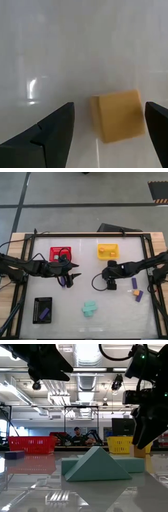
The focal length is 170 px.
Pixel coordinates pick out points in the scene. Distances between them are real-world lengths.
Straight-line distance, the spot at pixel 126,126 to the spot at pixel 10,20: 11 cm.
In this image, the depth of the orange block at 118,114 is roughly 10 cm.
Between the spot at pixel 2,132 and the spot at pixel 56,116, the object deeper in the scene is the spot at pixel 2,132.
